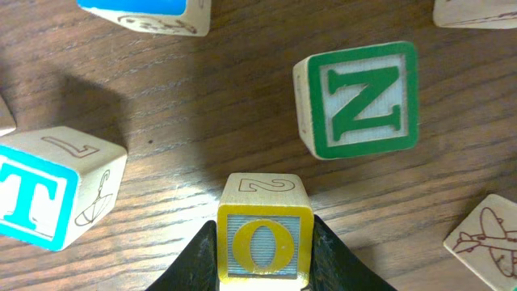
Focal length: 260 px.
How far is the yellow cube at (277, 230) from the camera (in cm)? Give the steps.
Actual size ≈ 3.0 cm
Endpoints: (217, 228), (312, 232)
Size in the image = sqrt((312 - 217)^2 + (232 - 228)^2) = 95 px
Distance from the camera = focal length * actual size / size in the image = 260 * 3.0 / 95 = 8.2 cm
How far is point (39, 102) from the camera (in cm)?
10.6
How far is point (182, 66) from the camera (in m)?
0.101
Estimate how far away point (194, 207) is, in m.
0.114
